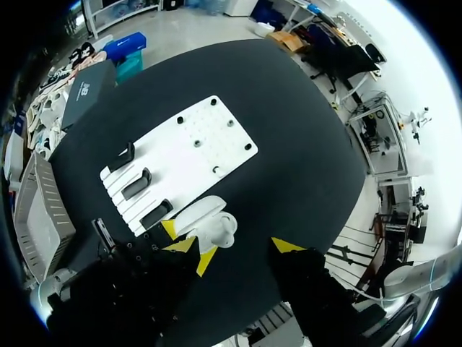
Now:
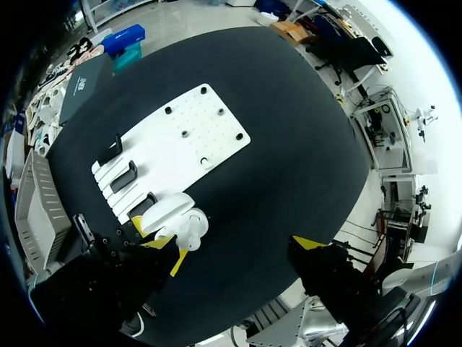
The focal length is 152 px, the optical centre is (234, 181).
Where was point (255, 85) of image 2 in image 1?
[260, 98]
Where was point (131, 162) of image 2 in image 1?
[146, 169]
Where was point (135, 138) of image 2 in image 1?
[147, 146]
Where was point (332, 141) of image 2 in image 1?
[331, 149]
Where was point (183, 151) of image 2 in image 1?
[196, 159]
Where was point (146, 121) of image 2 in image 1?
[158, 129]
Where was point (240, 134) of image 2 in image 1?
[249, 145]
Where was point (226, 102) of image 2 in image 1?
[234, 113]
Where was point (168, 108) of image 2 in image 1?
[180, 118]
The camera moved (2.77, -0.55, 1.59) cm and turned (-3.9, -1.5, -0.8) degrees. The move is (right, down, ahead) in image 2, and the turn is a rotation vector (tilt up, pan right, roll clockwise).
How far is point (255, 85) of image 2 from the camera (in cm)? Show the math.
Match in image 1: (260, 98)
Lens distortion: too large to triangulate
Estimated depth ≈ 30.2 cm
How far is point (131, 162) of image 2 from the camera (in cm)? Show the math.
Match in image 1: (146, 169)
Lens distortion: too large to triangulate
Estimated depth ≈ 19.7 cm
